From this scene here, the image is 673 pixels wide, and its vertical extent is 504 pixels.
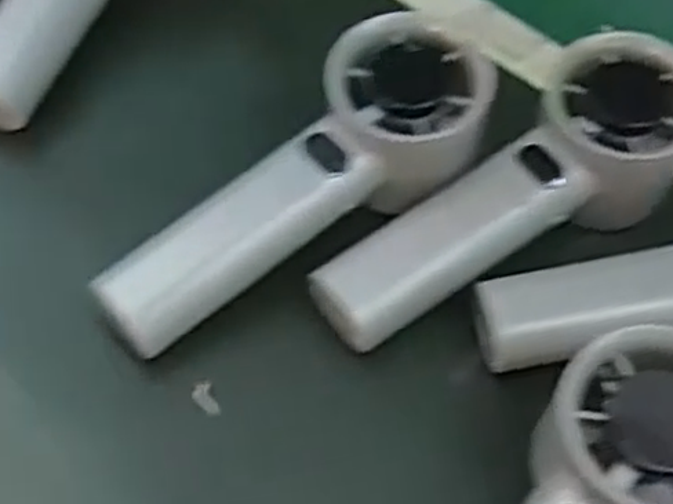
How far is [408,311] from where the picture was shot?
0.342m

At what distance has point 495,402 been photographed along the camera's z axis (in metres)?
0.341

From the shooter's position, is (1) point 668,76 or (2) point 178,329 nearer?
(2) point 178,329

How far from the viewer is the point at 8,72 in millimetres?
374

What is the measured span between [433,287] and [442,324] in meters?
0.015

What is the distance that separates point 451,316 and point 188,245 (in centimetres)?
9.7

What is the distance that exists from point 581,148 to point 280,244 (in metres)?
0.114

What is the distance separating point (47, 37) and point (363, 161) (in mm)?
141

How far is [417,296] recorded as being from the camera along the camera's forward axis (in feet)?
1.122

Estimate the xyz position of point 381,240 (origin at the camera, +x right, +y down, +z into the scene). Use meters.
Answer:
(0.016, -0.004, 0.347)

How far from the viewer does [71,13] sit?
15.40 inches

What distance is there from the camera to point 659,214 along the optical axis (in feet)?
1.344

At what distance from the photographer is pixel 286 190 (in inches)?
13.55

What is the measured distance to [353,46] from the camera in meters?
0.350

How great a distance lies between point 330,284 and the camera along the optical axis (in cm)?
33.8

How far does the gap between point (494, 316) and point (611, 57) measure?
0.370 ft

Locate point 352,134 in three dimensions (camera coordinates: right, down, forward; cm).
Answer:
(0.6, -4.2, 34.4)

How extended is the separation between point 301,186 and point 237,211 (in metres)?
0.024

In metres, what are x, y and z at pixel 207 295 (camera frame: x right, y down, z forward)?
(-0.044, 0.015, 0.328)
